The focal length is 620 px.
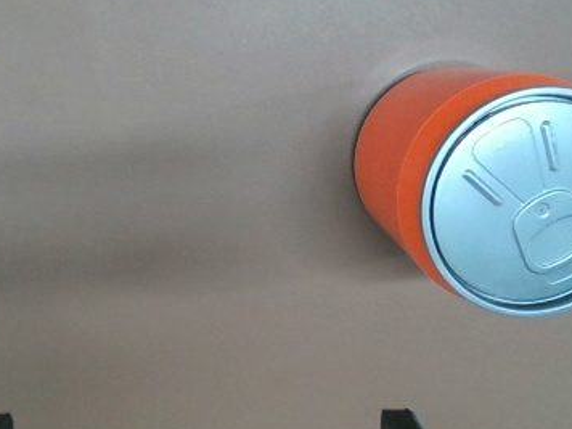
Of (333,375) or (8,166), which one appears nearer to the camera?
(8,166)

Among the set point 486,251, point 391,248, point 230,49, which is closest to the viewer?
point 486,251

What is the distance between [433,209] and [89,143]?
1.144 ft

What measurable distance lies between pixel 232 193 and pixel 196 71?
12.7 centimetres

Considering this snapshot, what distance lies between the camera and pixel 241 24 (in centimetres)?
59.0

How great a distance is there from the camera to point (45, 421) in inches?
26.94

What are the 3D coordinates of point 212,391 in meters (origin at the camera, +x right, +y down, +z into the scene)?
(-0.081, 0.195, 0.689)

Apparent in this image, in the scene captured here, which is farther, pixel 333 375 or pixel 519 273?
pixel 333 375

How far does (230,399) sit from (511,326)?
0.316 metres

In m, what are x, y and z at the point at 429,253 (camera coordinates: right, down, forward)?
(0.101, 0.027, 0.450)

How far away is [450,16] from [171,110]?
285mm

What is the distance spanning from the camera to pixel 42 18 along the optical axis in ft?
1.880

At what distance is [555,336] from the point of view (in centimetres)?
70.1

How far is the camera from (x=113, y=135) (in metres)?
0.608

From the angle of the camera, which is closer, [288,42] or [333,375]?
[288,42]

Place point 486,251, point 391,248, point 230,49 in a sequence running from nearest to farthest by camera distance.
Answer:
1. point 486,251
2. point 230,49
3. point 391,248

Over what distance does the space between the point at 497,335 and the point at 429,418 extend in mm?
121

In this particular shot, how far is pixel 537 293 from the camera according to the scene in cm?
46.1

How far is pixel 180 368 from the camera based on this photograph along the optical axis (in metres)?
0.679

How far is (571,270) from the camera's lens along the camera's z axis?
45.7cm

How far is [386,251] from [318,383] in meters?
0.166

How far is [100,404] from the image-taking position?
68.4cm

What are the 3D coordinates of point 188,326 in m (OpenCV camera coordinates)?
(-0.105, 0.121, 0.667)
